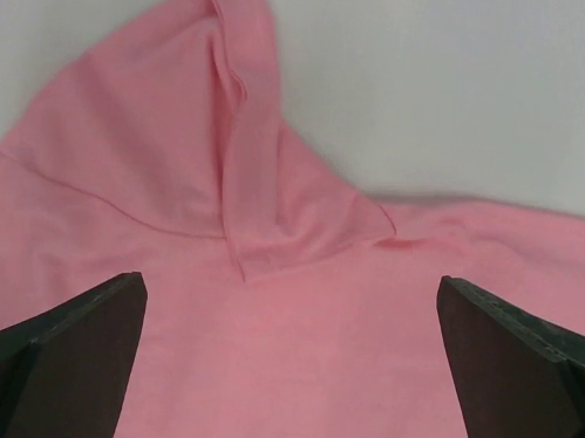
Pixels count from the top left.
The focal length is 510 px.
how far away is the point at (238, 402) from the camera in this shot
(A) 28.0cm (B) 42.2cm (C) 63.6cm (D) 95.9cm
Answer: (A)
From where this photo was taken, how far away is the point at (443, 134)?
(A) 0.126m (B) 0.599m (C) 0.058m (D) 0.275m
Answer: (D)
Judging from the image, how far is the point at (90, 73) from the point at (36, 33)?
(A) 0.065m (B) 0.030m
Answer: (B)
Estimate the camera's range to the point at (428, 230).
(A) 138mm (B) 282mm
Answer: (B)
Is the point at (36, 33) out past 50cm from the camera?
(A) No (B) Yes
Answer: (A)
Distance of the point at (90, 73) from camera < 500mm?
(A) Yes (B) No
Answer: (A)
